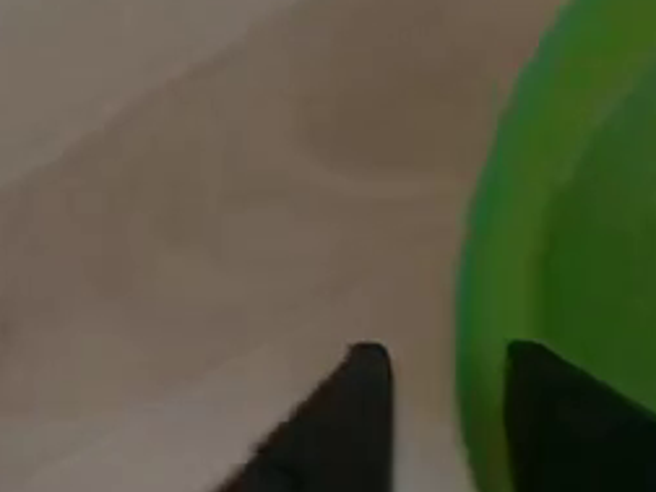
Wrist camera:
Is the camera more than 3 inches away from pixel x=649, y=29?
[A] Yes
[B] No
[A]
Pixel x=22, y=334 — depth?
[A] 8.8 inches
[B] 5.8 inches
[B]
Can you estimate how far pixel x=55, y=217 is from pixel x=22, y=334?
0.8 inches.
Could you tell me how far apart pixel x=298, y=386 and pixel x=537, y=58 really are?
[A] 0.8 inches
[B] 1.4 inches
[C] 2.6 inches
[C]
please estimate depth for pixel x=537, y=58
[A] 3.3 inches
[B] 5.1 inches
[B]
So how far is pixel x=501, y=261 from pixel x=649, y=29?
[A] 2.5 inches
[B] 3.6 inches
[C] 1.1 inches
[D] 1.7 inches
[D]
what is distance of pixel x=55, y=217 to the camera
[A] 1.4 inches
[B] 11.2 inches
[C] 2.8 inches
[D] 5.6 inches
[D]
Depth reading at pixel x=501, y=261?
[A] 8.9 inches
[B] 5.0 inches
[B]
